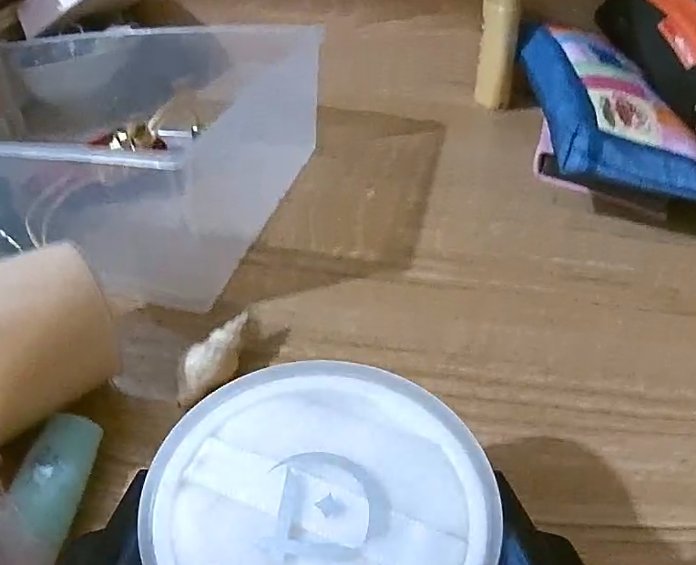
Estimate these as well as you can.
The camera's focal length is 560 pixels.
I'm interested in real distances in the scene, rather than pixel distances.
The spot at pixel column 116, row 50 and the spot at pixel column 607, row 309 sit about 12 inches from each other.
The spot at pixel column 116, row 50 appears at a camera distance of 12 inches.
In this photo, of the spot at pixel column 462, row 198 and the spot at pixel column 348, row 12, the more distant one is the spot at pixel column 348, row 12.
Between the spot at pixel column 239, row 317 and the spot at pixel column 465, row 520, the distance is 5 inches.
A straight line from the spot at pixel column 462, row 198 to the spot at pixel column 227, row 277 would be 5 inches long.
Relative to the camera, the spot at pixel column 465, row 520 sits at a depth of 3 inches.
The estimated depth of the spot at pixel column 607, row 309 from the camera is 9 inches.
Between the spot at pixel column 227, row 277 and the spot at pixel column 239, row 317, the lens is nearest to the spot at pixel column 239, row 317.
